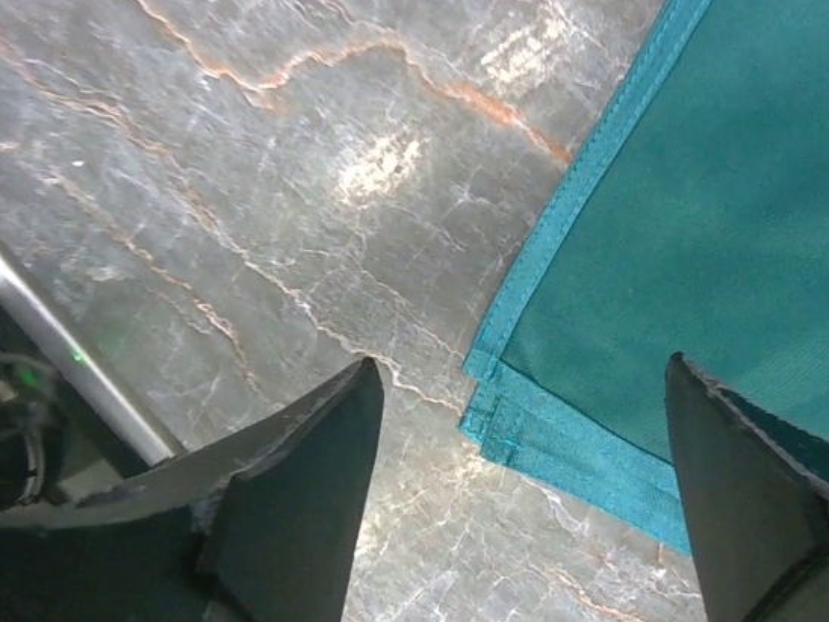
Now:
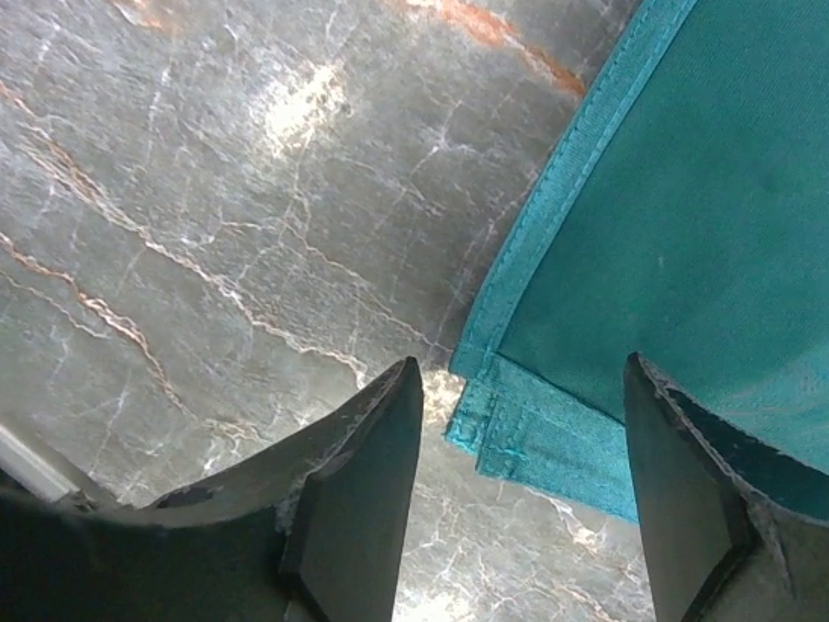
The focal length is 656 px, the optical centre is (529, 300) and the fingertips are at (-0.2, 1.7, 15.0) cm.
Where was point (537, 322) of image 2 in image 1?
[532, 336]
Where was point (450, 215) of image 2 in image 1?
[469, 250]
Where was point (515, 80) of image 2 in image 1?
[520, 152]
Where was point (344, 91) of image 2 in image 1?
[396, 156]
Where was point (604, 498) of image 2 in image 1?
[584, 490]
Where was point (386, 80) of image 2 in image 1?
[427, 149]
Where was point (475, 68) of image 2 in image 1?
[492, 142]
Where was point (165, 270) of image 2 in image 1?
[257, 283]
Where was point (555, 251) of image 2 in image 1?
[546, 282]
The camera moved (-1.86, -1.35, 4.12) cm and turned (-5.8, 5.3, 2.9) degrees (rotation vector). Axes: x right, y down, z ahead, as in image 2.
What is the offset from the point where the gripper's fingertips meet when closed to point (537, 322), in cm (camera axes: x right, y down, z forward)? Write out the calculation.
Same point in image 1: (532, 336)
Lens distortion: small
Without the rotation = (532, 336) rotated by (5.8, -5.3, -2.9) degrees = (471, 271)
Parallax in x = 471 - 537 = -66 px
Pixels from centre = 471 - 529 = -58 px
Depth = (focal length · move right - pixels from centre · move ahead) / parallax = (656 · (-1.86) - (-58) · 4.12) / (-66) = (-1220.16 - (-238.96)) / (-66) = -981.2 / (-66) = 14.9 cm
Right of the camera = (x - centre x) · depth / focal length = (537 - 529) · 14.9 / 656 = 0.2 cm
Down from the camera = (y - centre y) · depth / focal length = (322 - 300) · 14.9 / 656 = 0.5 cm
From the fingertips = (right, down, depth) - fingertips = (0.2, 0.5, 14.9) - (-0.2, 1.7, 15.0) = (0.4, -1.2, -0.1) cm
If I closed now, would that point be between the fingertips? maybe
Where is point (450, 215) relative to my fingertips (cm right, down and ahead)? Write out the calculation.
Same point in image 1: (469, 250)
Lens distortion: small
Without the rotation = (469, 250) rotated by (5.8, -5.3, -2.9) degrees = (402, 186)
Parallax in x = 402 - 450 = -48 px
Pixels from centre = 402 - 529 = -127 px
Depth = (focal length · move right - pixels from centre · move ahead) / parallax = (656 · (-1.86) - (-127) · 4.12) / (-48) = (-1220.16 - (-523.24)) / (-48) = -696.92 / (-48) = 14.5 cm
Right of the camera = (x - centre x) · depth / focal length = (450 - 529) · 14.5 / 656 = -1.7 cm
Down from the camera = (y - centre y) · depth / focal length = (215 - 300) · 14.5 / 656 = -1.9 cm
From the fingertips = (right, down, depth) - fingertips = (-1.7, -1.9, 14.5) - (-0.2, 1.7, 15.0) = (-1.5, -3.6, -0.5) cm
If I closed now, would that point be between the fingertips? no
